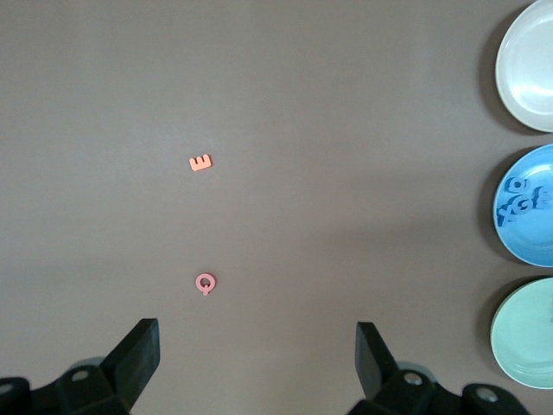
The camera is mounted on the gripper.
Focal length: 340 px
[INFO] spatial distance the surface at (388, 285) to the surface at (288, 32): 44.2 cm
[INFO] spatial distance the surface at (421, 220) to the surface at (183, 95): 43.6 cm
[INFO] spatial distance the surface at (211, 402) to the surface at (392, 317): 36.5 cm
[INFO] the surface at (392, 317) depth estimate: 57.9 cm
